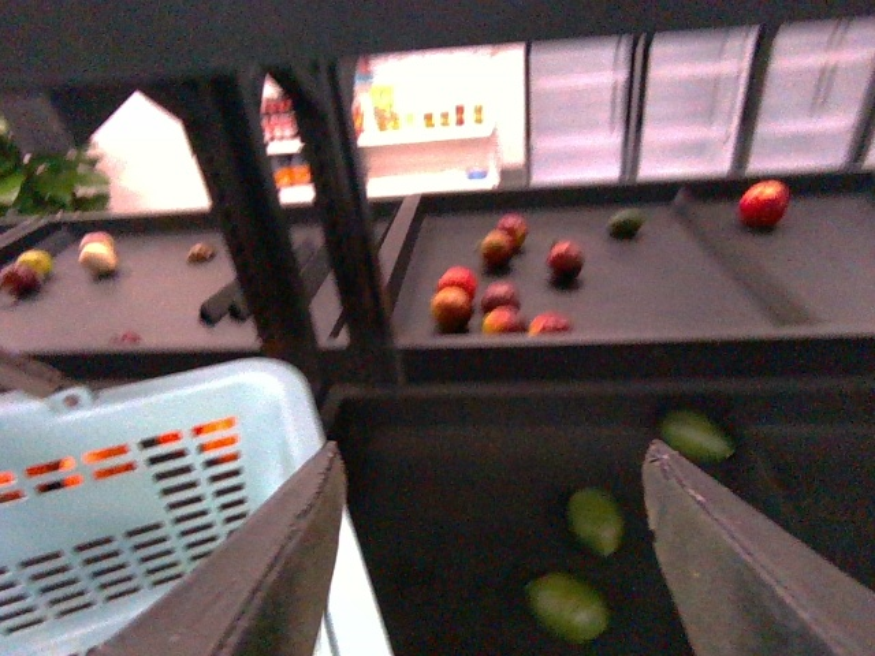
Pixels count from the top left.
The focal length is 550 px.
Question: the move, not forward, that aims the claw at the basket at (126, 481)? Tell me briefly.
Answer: I'd say 20.4 centimetres to the left and 17.9 centimetres down.

